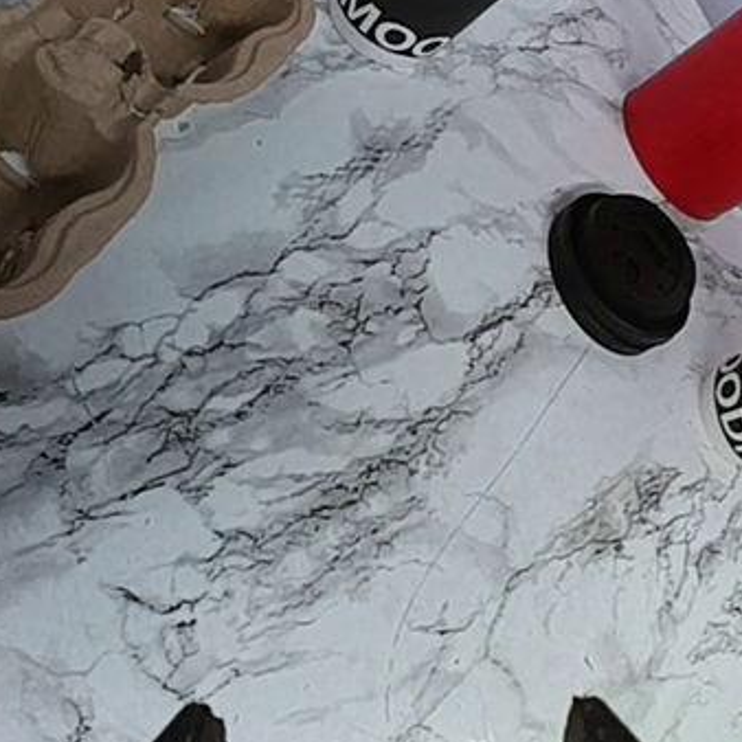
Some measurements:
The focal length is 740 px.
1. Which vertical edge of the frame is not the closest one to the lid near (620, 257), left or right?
left
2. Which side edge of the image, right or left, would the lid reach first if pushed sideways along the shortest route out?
right
